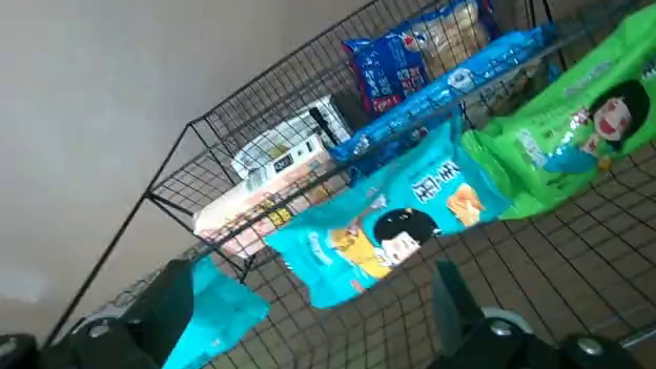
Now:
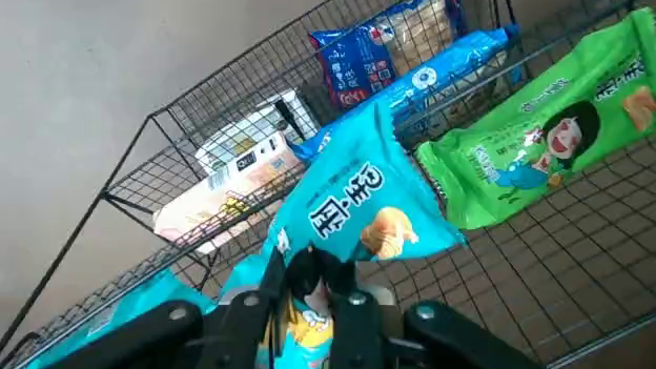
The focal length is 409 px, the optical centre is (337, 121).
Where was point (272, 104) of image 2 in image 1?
[307, 111]
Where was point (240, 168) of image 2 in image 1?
[277, 170]
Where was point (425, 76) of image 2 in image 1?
[460, 76]
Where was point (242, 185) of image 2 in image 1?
[278, 186]
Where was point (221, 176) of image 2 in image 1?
[259, 177]
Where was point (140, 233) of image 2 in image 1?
[177, 240]
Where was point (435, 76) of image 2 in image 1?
[471, 75]
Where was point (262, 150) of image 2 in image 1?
[299, 153]
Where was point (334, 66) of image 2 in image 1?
[368, 74]
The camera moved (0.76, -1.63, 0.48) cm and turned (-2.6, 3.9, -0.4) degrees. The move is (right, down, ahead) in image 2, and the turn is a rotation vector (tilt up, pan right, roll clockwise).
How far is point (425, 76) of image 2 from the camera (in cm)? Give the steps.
In image 1: (460, 76)
Lens distortion: small
Without the rotation = (460, 76) rotated by (2.6, -3.9, 0.4) degrees = (431, 59)
Shift in y = 59 - 76 = -17 px
Pixels from centre = 59 - 121 = -62 px
Depth = (focal length * move down - pixels from centre * move ahead) / shift = (409 * (-1.63) - (-62) * 0.48) / (-17) = (-666.67 - (-29.76)) / (-17) = -636.91 / (-17) = 37.5 cm
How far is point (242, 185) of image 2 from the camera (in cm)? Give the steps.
In image 1: (278, 186)
Lens distortion: small
Without the rotation = (278, 186) rotated by (2.6, -3.9, 0.4) degrees = (249, 167)
Shift in y = 167 - 185 = -18 px
Pixels from centre = 167 - 121 = 46 px
Depth = (focal length * move down - pixels from centre * move ahead) / shift = (409 * (-1.63) - 46 * 0.48) / (-18) = (-666.67 - 22.08) / (-18) = -688.75 / (-18) = 38.3 cm
